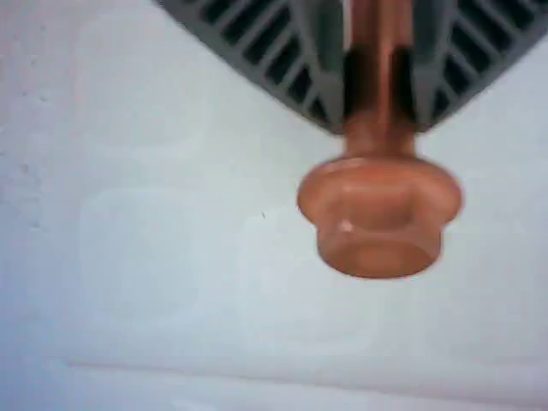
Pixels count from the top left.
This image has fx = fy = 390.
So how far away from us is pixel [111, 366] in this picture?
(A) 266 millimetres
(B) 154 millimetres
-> A
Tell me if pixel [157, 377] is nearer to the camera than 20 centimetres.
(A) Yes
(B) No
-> B
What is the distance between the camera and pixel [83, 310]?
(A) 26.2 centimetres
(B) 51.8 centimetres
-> A
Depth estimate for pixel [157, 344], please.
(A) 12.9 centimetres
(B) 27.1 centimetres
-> B
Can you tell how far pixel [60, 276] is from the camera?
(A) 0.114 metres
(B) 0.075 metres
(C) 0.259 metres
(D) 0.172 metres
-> C
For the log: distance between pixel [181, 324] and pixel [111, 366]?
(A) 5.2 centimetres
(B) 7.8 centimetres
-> A
